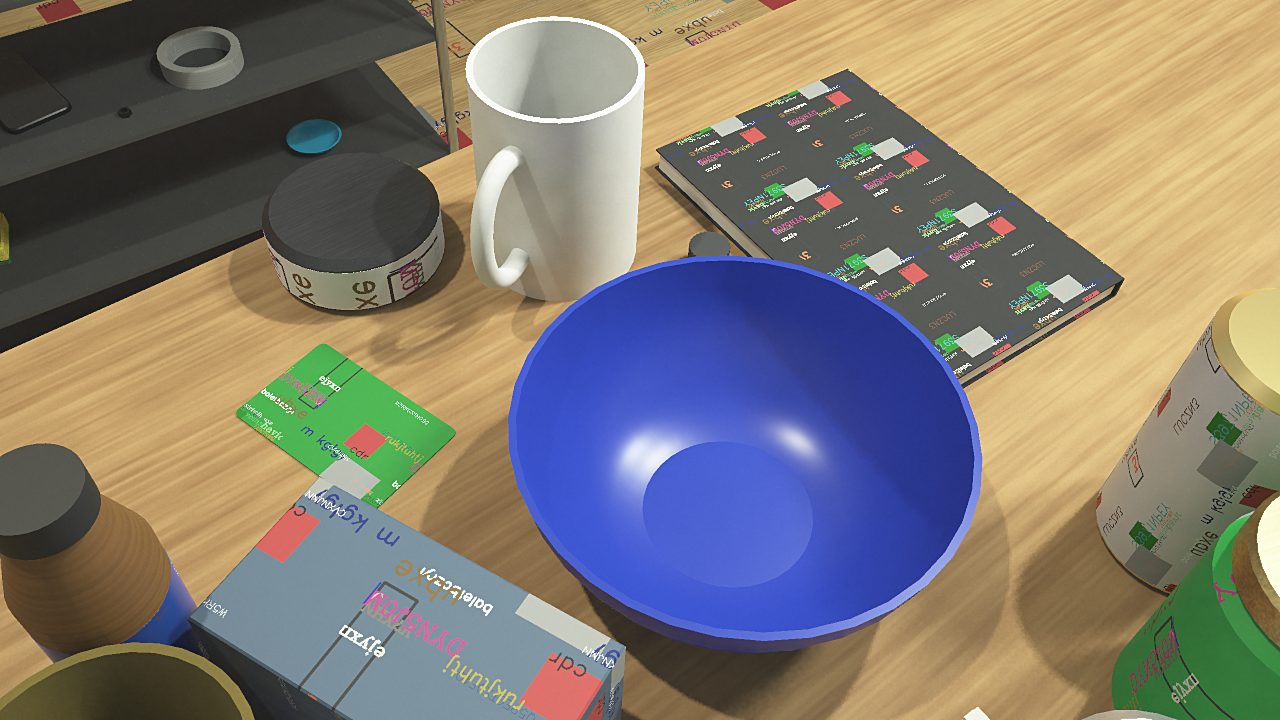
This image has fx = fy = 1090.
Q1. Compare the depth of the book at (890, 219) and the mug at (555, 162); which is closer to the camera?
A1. the mug

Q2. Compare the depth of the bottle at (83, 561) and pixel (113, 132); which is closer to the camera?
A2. the bottle at (83, 561)

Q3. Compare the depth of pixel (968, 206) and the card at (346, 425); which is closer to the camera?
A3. the card at (346, 425)

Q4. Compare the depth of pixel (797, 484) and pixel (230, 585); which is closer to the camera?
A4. pixel (230, 585)

